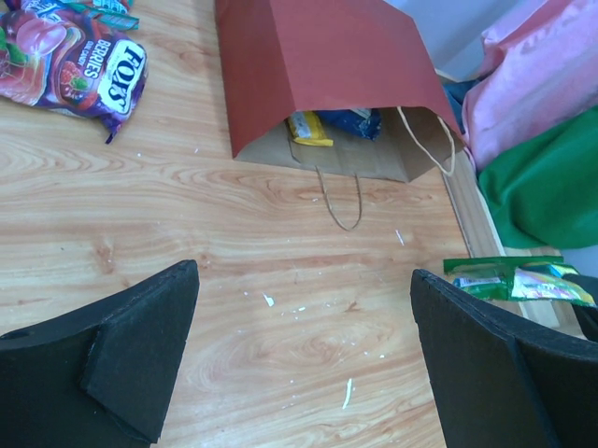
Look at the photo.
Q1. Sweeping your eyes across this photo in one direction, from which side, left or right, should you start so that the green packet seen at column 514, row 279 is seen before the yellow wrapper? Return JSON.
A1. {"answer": "right"}

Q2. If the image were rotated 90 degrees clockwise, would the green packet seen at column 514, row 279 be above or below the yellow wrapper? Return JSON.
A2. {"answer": "below"}

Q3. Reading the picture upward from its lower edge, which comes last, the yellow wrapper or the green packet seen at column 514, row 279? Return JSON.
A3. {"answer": "the yellow wrapper"}

